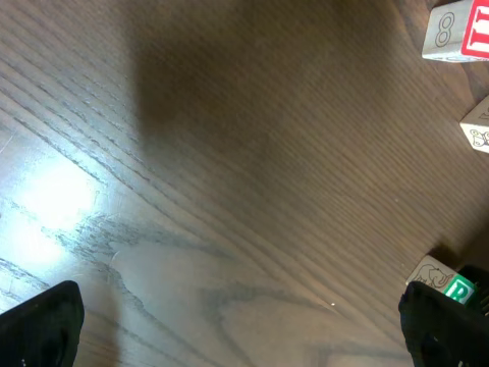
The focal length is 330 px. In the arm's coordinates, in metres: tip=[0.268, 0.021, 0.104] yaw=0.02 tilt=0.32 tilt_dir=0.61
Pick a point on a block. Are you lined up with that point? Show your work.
Block: at (468, 27)
Where the gripper would land: (186, 187)
Gap right in the picture ≈ 0.157 m
Gap up in the picture ≈ 0.095 m
Picture right, in the arm's axes = (cos(yaw), sin(yaw)) = (cos(0.02), sin(0.02)) = (1.000, 0.020)
Picture up, in the arm's axes = (-sin(yaw), cos(yaw)) = (-0.020, 1.000)
Move = gap right × picture right + gap up × picture up = 0.157 × (1.000, 0.020) + 0.095 × (-0.020, 1.000) = (0.155, 0.098) m
Target = tip + move = (0.268, 0.021) + (0.155, 0.098) = (0.423, 0.119) m
Distance to move = √(0.155² + 0.098²) = 0.183 m
Lined up (within 0.02 m)? 0.183 ≥ 0.02, so no
